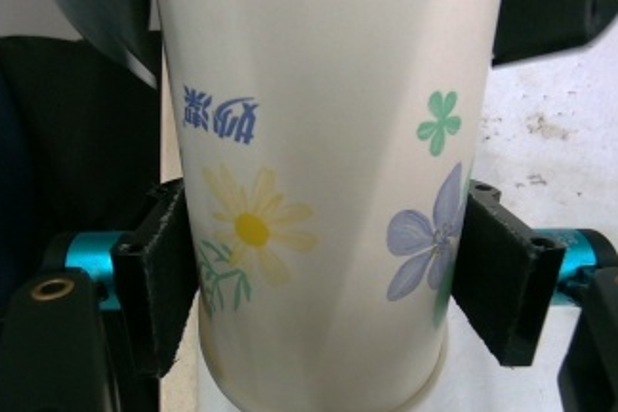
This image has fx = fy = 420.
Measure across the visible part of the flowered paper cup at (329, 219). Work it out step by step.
Actual span: about 5.4 cm
Endpoints: (191, 219), (462, 219)
Span in pixels = 462 - 191 = 271 px
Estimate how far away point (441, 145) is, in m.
0.071
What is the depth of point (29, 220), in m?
0.270
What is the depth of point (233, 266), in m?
0.080
